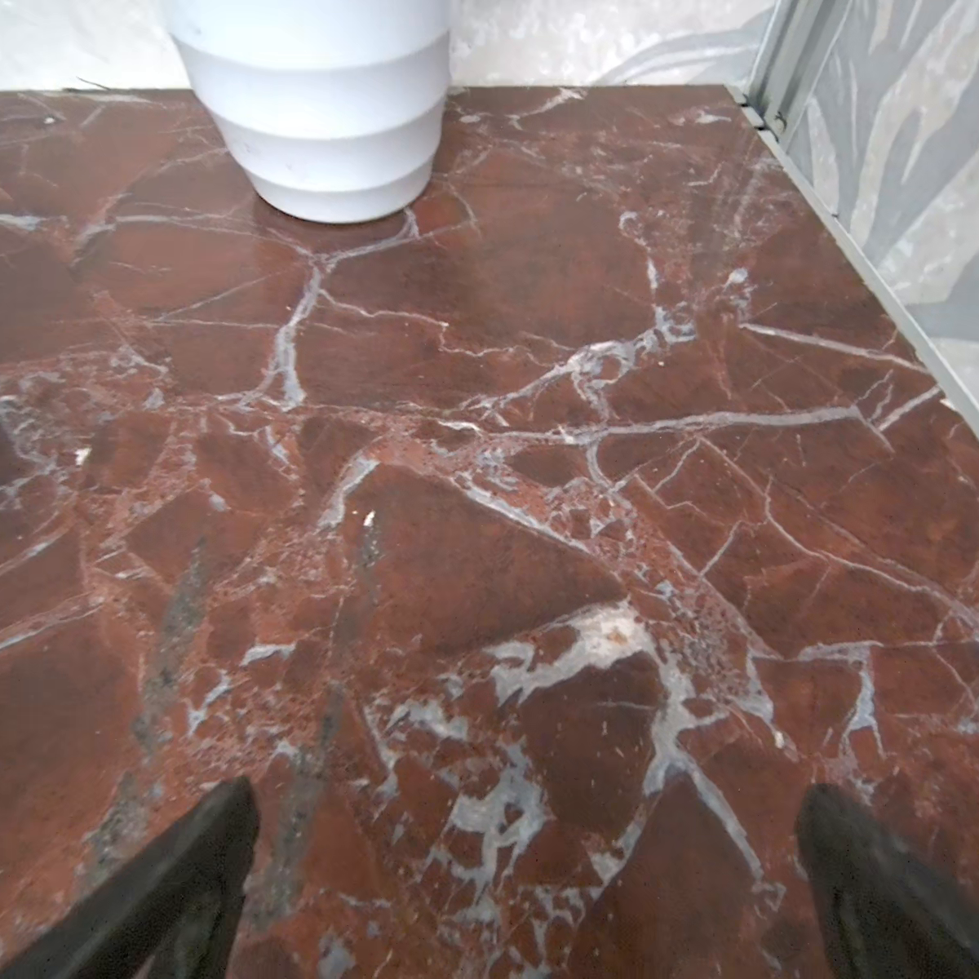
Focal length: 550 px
how far to strafe and how far to raise or lower to aim at the white pot at (316, 127) 3.0 in to the left; 4.3 in up.
What is the depth gap between the gripper fingertips and the white pot at (316, 127), along the approach direction only? 7.7 in.
